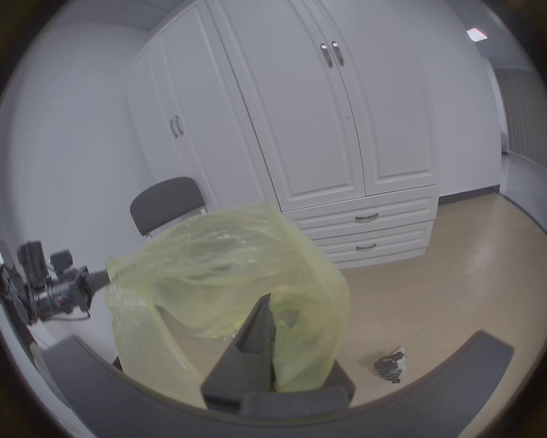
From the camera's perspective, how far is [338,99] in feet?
1.433

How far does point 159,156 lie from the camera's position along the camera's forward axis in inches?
28.91

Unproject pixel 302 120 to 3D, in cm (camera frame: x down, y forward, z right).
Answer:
(-38.6, 50.8, 11.4)

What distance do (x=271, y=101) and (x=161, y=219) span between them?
755mm

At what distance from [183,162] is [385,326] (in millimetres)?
1276

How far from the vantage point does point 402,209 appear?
1.817 ft

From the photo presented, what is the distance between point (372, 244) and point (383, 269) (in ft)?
0.624

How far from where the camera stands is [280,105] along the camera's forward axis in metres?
0.495

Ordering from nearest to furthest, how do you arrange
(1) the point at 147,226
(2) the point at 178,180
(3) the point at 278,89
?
1. (3) the point at 278,89
2. (1) the point at 147,226
3. (2) the point at 178,180

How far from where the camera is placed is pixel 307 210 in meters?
0.688

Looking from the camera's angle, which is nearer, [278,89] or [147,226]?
[278,89]

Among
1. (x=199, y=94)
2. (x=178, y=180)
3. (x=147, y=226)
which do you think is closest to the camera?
(x=199, y=94)

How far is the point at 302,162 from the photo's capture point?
1.941 ft

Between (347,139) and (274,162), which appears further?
(274,162)

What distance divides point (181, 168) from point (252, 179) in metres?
0.447

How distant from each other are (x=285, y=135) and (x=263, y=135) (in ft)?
0.305

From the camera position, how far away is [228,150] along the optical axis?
0.636m

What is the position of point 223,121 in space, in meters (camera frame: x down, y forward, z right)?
(-0.438, 0.573, -0.227)

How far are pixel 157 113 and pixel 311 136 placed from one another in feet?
2.848

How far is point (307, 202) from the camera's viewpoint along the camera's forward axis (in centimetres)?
66.9

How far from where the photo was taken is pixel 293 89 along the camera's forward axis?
17.91 inches

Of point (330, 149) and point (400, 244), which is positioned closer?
point (330, 149)

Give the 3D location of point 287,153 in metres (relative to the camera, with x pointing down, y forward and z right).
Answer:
(-0.276, 0.587, 0.059)
